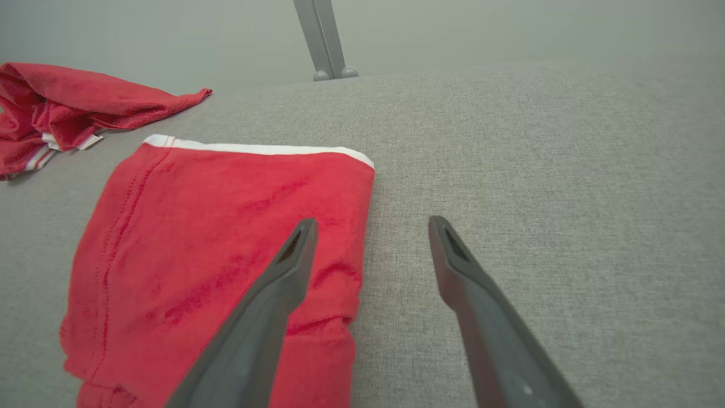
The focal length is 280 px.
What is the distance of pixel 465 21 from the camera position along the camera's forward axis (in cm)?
51.5

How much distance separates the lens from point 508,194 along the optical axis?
0.604ft

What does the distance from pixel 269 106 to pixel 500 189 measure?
0.856 feet

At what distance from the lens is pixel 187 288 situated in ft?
0.465

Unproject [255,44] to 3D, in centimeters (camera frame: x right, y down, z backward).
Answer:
(-23.6, -35.1, -61.1)

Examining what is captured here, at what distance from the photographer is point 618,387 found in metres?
0.118

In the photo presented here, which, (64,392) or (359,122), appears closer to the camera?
(64,392)

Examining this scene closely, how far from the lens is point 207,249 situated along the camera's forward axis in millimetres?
151

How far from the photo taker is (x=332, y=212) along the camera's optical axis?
0.520 ft

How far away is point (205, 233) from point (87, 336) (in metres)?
0.076

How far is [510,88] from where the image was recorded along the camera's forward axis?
10.35 inches

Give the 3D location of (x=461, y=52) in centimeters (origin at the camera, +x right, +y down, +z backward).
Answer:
(20.1, -30.3, -55.9)

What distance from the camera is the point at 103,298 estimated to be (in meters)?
0.138

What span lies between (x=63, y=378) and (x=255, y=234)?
0.160 metres

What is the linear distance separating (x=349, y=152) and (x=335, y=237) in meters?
0.070

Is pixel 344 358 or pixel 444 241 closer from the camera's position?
pixel 444 241

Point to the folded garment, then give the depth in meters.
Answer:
[214,255], 0.150 meters

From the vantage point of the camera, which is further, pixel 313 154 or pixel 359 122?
pixel 359 122
